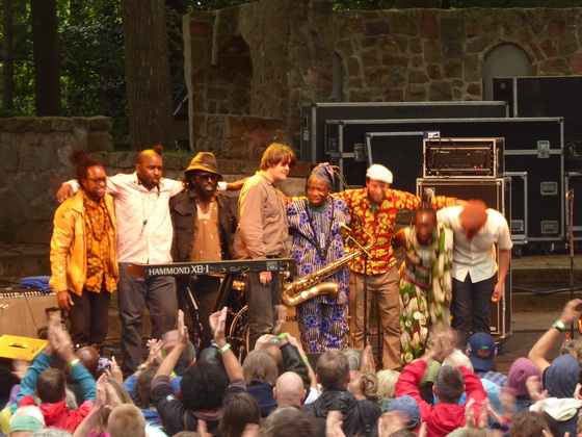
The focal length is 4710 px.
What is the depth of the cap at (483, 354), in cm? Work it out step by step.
Edges: (482, 332), (482, 371)
True span ≈ 24.3 cm
Span in pixels = 371 - 332 = 39 px
Depth = focal length · true span / span in pixels = 4710 · 24.3 / 39 = 2934.7 cm
